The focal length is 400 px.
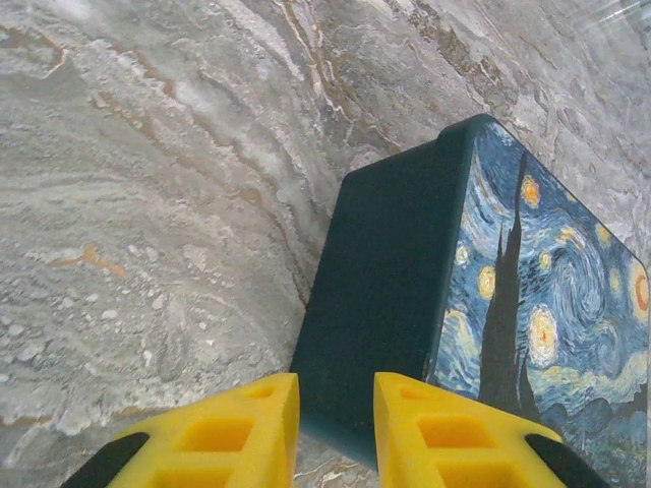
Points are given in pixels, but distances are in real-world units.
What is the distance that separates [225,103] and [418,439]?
0.146 metres

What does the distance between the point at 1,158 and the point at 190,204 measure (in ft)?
0.187

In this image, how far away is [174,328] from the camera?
0.142m

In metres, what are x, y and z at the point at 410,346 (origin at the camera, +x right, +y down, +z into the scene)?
(0.024, 0.030, 0.118)

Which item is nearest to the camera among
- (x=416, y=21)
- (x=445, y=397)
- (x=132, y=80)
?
(x=445, y=397)

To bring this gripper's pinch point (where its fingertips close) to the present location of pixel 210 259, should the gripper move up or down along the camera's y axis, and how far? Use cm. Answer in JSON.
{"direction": "up", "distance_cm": 2.9}

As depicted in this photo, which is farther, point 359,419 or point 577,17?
point 577,17

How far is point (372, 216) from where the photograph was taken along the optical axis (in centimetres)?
16.1

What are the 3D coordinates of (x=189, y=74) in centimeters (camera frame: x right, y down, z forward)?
(-5.5, -6.7, 15.5)

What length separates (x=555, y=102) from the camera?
0.351 m

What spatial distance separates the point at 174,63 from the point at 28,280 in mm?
92

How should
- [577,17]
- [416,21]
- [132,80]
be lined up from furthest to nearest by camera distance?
[577,17] → [416,21] → [132,80]

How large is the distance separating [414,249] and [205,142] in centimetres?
9.1

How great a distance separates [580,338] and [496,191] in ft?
0.260

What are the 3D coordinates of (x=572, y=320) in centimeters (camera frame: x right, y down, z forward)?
(10.0, 3.1, 16.3)

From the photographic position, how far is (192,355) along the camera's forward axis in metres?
0.145

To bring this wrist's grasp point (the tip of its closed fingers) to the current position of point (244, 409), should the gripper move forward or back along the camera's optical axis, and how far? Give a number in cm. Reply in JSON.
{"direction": "back", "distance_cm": 2.1}

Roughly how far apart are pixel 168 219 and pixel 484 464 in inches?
5.00

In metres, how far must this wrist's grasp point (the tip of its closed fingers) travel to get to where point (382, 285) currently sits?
0.054

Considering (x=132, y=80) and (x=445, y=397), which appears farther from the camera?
(x=132, y=80)

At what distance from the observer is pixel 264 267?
16.6 cm

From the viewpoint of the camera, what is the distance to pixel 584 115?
1.273ft

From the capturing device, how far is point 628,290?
0.667ft

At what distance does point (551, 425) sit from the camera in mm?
146

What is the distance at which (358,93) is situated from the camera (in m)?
0.208

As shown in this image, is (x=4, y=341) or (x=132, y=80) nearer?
(x=4, y=341)

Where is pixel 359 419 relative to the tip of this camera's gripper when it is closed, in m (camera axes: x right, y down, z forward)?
(0.008, 0.019, 0.031)
